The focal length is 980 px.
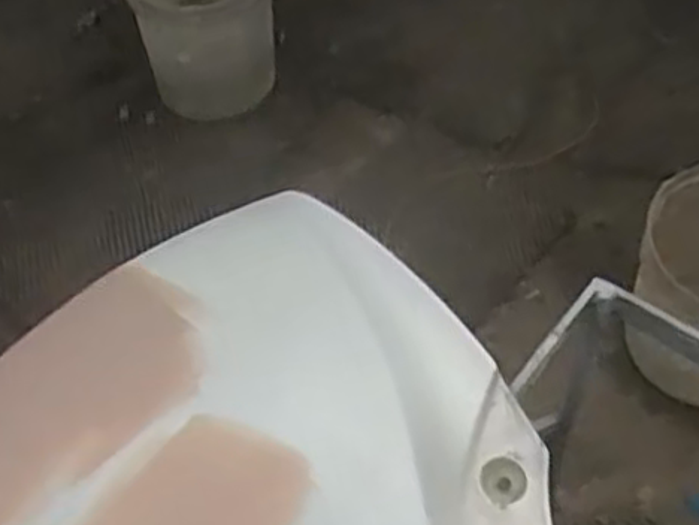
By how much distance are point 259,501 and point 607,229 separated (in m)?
1.512

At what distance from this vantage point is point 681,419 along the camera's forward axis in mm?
1647

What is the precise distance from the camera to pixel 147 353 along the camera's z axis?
59.3 centimetres

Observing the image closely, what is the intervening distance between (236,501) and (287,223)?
0.831ft

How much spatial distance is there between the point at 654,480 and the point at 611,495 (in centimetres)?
7.4

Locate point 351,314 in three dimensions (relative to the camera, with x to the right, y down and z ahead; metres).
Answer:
(0.001, 0.032, 0.608)

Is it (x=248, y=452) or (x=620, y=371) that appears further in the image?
(x=620, y=371)

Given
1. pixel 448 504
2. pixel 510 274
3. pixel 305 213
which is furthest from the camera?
pixel 510 274

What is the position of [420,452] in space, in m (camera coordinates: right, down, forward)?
(0.040, 0.107, 0.551)

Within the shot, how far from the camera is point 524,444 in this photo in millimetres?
555

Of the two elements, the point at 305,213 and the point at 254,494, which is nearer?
the point at 254,494

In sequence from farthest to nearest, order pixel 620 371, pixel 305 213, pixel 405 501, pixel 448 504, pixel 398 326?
1. pixel 620 371
2. pixel 305 213
3. pixel 398 326
4. pixel 448 504
5. pixel 405 501

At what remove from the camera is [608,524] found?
1538 millimetres

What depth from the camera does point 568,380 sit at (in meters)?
0.694

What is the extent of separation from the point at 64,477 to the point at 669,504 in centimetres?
125.1

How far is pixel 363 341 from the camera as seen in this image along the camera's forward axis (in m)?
0.590

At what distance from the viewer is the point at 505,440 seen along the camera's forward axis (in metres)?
0.555

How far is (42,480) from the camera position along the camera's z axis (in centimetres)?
54.2

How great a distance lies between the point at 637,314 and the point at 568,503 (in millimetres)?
1037

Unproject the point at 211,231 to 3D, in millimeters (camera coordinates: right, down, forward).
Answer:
(-103, -23, 733)

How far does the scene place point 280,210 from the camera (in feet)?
2.407

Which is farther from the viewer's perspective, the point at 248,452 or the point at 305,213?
the point at 305,213

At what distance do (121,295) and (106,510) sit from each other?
19.6 centimetres
